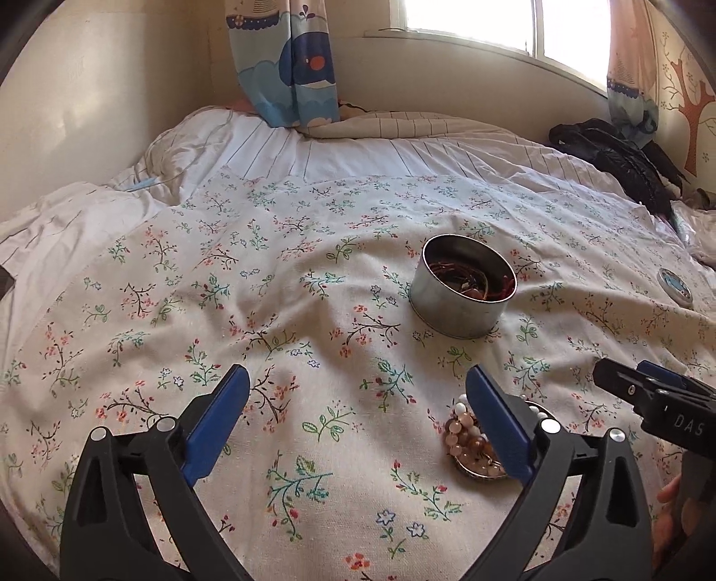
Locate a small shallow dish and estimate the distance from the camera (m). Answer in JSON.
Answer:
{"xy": [483, 473], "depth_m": 0.135}

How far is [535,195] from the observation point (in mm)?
464

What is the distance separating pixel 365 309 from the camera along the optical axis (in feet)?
0.789

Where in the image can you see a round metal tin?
[461, 286]

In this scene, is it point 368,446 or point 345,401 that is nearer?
point 368,446

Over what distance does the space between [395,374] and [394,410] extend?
0.028 meters

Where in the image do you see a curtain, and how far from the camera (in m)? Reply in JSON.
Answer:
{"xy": [286, 67], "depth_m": 0.649}

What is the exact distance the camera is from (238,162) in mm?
564

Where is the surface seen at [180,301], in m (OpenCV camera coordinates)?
(-0.178, 0.010, 0.240)

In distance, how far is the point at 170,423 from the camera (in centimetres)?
6.4

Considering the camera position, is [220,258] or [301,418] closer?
[301,418]

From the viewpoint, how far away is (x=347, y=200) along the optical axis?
0.438 m

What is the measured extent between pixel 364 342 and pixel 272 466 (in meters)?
0.115

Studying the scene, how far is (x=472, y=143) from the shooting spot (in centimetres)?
69.3

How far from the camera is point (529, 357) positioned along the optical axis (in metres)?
0.215

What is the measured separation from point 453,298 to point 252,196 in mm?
444

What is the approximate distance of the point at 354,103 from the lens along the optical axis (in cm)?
89.3

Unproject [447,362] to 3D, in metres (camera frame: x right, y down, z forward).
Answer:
(0.076, 0.058, 0.213)

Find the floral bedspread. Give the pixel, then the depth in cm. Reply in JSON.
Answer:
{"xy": [277, 313], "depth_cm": 26.4}

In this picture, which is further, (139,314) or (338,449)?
(139,314)

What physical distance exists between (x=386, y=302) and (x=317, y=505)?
0.599 feet
